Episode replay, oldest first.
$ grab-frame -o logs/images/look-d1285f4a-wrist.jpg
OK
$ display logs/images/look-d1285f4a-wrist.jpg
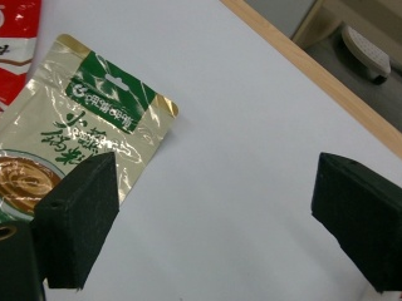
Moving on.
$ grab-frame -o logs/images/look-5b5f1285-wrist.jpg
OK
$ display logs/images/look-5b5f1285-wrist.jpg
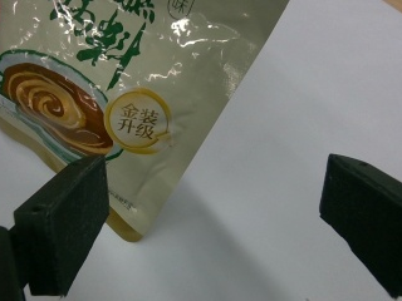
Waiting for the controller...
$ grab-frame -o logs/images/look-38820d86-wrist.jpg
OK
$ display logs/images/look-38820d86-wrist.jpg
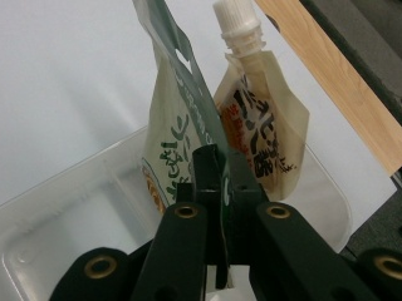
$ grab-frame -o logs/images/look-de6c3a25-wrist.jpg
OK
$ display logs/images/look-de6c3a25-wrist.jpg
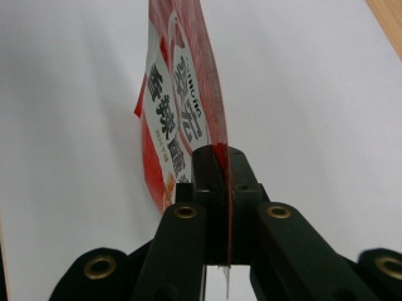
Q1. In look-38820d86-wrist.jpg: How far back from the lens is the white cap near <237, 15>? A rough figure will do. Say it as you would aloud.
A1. Twelve centimetres.

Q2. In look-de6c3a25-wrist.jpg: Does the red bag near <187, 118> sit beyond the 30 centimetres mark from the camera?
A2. No.

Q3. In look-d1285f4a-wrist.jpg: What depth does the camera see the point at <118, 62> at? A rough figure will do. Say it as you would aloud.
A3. Thirty-one centimetres.

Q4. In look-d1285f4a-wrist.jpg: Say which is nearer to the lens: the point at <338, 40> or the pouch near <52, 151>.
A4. The pouch near <52, 151>.

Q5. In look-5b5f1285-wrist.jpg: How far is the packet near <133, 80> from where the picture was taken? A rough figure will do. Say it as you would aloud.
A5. Eleven centimetres.

